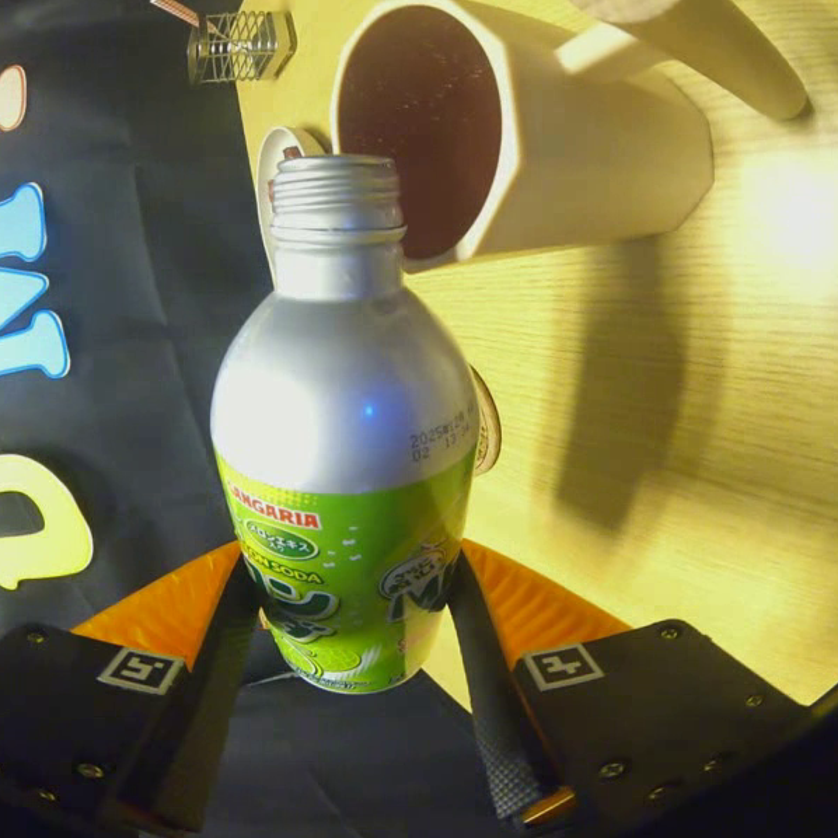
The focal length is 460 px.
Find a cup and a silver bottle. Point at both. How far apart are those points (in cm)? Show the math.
Cup: pixel (548, 149), depth ≈ 8.4 cm
Silver bottle: pixel (344, 412), depth ≈ 8.2 cm
Offset in the image plane ≈ 7.8 cm
Depth offset = 8.4 - 8.2 = 0.2 cm
Distance = √(offset in the image plane² + depth offset²) = √(7.8² + 0.2²) = 7.8 cm
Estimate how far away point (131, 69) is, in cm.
60.5
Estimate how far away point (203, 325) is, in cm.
69.7
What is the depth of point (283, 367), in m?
0.085
